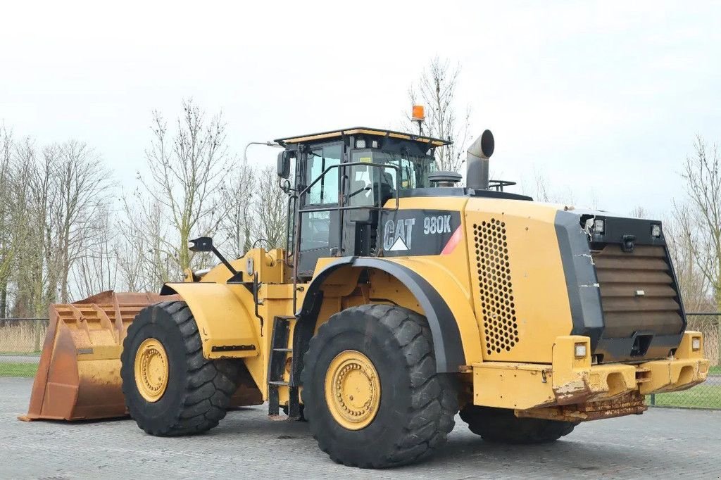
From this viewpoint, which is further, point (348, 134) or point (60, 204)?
point (60, 204)

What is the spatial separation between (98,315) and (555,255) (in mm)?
6720

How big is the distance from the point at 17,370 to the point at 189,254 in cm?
620

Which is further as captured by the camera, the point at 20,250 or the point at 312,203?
the point at 20,250

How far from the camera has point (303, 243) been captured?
10.6 meters

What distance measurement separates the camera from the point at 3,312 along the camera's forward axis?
50344 millimetres

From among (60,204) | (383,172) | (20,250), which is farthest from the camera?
(60,204)

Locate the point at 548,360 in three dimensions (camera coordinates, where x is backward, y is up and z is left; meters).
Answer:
(-8.07, -1.02, -1.59)

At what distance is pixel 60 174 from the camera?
4394 cm

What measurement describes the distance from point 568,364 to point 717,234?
52.7ft

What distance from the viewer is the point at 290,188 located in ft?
35.6

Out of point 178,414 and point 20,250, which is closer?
point 178,414

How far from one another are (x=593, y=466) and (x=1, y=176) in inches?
1104

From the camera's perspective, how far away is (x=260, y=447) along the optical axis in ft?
33.3

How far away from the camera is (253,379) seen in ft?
36.1

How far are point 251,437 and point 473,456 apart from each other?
9.15 ft

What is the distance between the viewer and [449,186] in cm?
1003

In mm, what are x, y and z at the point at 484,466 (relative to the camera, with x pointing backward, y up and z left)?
(-8914, -2119, -1160)

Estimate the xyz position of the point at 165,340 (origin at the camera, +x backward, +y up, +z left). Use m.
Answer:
(-10.89, -1.14, 2.23)

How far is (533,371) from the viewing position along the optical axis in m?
7.96

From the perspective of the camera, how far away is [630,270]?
28.8ft

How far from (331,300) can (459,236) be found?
1.82 meters

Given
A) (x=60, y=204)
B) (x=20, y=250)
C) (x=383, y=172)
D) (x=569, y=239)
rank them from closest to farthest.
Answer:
1. (x=569, y=239)
2. (x=383, y=172)
3. (x=20, y=250)
4. (x=60, y=204)
